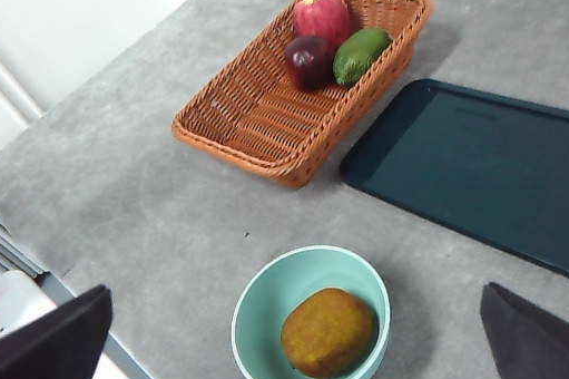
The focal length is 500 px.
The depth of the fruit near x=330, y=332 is 36.3 cm.
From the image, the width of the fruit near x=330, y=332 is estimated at 6.9 cm.
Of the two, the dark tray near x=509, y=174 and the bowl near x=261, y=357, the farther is the dark tray.
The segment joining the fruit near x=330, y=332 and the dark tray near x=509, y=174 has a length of 22.1 cm.
